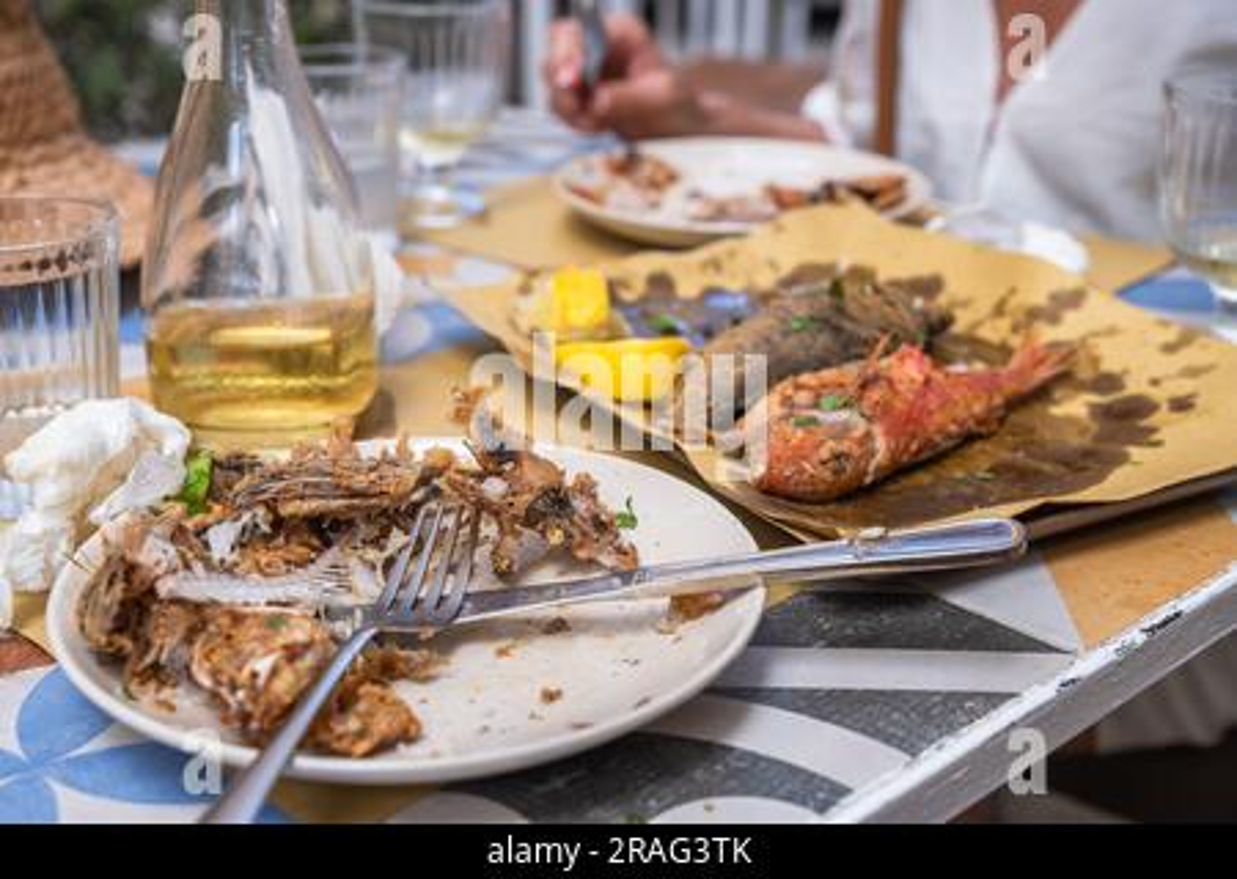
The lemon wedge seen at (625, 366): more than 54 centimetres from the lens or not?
yes

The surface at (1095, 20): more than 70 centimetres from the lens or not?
yes

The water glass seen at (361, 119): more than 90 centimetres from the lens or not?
yes

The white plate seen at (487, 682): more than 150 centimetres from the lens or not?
no

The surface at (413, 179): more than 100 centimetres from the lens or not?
yes

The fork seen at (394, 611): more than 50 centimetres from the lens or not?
yes

